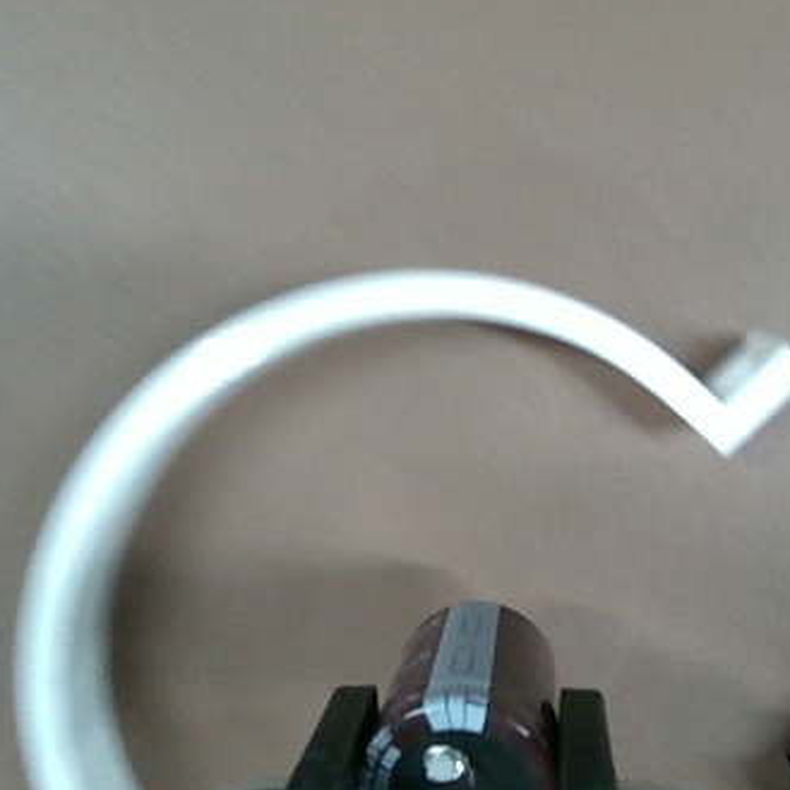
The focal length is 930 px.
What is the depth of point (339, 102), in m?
0.20
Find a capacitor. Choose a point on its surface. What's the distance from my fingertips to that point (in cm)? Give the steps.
Where the fingertips would meet: at (465, 777), depth ≈ 16.4 cm
Capacitor: at (459, 774), depth ≈ 13.1 cm
Ahead = object depth − fingertip depth = 13.1 − 16.4 = -3.3 cm
Right of the fingertips ≈ 0.1 cm
Down from the fingertips ≈ -1.3 cm
Total distance = √(ahead² + right² + down²) = √((-3.3)² + 0.1² + (-1.3)²) = 3.5 cm
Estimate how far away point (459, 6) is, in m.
0.20
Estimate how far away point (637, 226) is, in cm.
20.6
